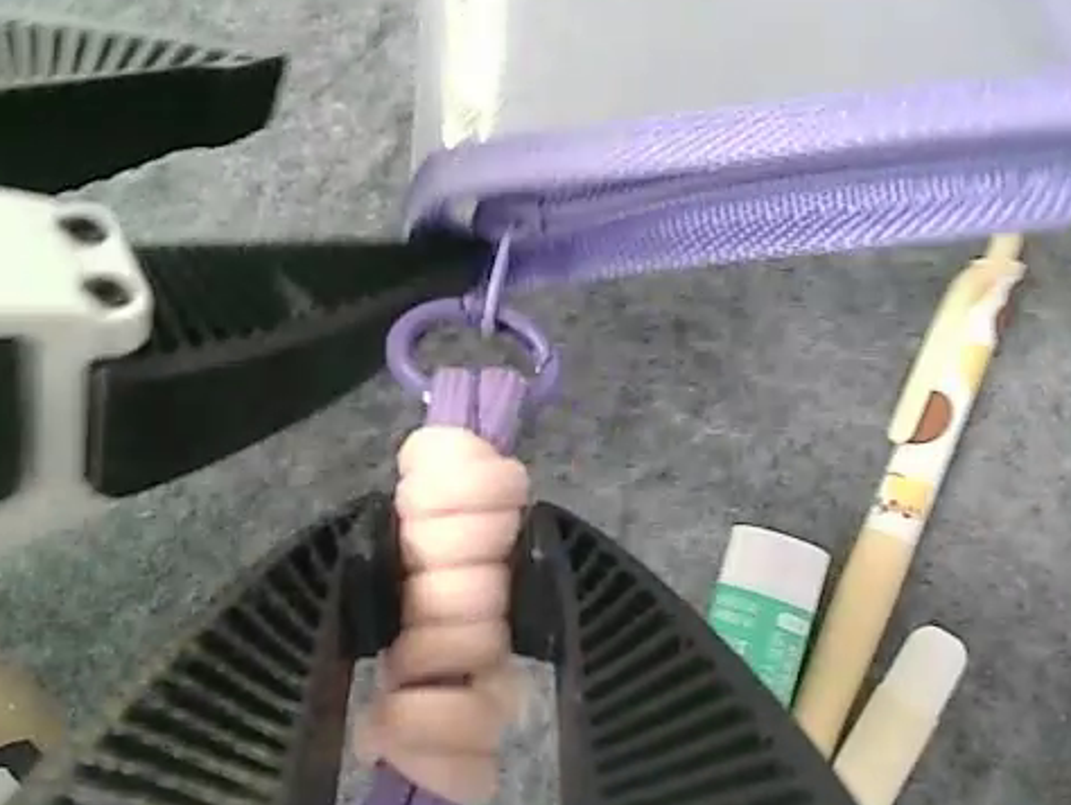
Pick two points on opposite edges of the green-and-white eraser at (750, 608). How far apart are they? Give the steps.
True span ~ 2.0 cm
Edges: (710, 597), (809, 626)
Span in pixels = sqrt((809 - 710)**2 + (626 - 597)**2) = 103 px
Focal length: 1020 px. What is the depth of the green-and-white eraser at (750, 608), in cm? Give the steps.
Distance = focal length * true span / span in pixels = 1020 * 2.0 / 103 = 19.8 cm
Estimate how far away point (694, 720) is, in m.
0.091
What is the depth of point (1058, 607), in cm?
21.3
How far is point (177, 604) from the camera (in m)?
0.234
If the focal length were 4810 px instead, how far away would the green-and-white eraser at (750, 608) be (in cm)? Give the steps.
Distance = focal length * true span / span in pixels = 4810 * 2.0 / 103 = 93.4 cm
